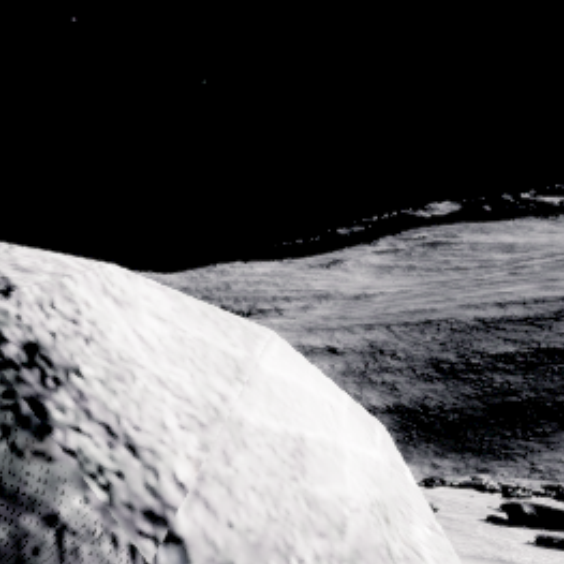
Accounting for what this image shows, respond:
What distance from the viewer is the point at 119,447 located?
1.79m

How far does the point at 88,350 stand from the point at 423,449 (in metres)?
69.8

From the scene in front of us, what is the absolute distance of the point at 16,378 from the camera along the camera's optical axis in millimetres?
1788

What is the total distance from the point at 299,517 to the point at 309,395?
646 mm

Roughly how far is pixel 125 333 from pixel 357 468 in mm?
916

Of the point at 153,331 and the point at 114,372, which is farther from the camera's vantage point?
the point at 153,331

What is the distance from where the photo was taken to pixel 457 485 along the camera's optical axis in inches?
888

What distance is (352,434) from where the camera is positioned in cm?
253

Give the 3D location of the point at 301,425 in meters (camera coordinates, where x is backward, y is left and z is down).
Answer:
(-2.31, -0.06, 0.50)

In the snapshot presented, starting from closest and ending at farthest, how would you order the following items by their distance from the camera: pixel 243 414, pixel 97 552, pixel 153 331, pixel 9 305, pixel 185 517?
pixel 97 552, pixel 185 517, pixel 9 305, pixel 243 414, pixel 153 331

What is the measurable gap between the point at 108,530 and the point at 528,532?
8924 mm

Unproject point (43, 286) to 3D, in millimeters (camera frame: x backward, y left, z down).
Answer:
(-2235, 796, 22)

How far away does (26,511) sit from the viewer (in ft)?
5.02

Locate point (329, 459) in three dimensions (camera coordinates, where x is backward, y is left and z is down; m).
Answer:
(-2.23, -0.15, 0.60)

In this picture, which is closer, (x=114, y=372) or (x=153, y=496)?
(x=153, y=496)

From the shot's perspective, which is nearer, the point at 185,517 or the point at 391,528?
the point at 185,517

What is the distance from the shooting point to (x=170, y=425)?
197 cm

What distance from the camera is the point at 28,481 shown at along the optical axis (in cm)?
158

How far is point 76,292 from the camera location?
2314mm

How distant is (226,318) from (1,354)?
1.00 meters

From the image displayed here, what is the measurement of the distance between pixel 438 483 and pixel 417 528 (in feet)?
76.4

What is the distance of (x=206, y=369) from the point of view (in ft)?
7.56

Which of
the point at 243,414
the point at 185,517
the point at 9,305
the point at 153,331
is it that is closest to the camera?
the point at 185,517
